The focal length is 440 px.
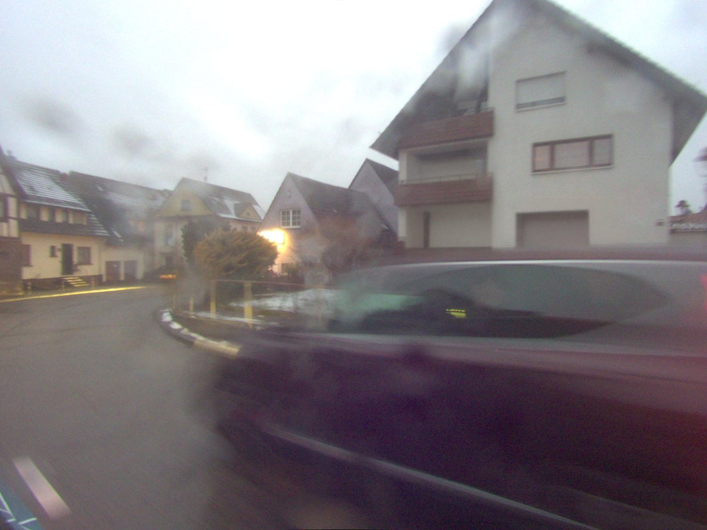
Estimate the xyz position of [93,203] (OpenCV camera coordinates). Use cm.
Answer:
(-2337, -536, 3889)

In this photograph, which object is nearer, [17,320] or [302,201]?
[17,320]

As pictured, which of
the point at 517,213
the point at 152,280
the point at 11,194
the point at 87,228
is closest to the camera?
the point at 517,213

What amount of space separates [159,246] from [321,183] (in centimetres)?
2629

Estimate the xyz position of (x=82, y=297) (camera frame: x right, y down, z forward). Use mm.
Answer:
(-14903, 1760, 23845)

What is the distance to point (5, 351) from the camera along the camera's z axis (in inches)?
322

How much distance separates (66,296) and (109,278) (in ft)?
41.2

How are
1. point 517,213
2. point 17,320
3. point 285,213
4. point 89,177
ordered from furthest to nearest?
point 89,177 → point 285,213 → point 517,213 → point 17,320

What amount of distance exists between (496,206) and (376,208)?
17.0 m

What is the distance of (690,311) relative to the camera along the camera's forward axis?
1.77 meters

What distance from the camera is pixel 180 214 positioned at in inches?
1862

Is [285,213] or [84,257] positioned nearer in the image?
[285,213]

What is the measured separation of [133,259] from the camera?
3986cm

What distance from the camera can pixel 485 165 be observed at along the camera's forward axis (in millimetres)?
21260

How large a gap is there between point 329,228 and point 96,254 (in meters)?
24.7

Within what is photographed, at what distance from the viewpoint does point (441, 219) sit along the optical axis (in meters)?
22.9

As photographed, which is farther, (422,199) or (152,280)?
(152,280)

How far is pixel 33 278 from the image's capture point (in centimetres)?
2868

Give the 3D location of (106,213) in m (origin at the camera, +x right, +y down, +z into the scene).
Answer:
(-22.51, -4.56, 39.51)

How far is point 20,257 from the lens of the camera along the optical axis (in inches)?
909

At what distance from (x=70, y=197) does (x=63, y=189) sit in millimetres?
2049

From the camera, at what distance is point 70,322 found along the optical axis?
13134 mm

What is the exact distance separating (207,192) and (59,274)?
20.4 metres
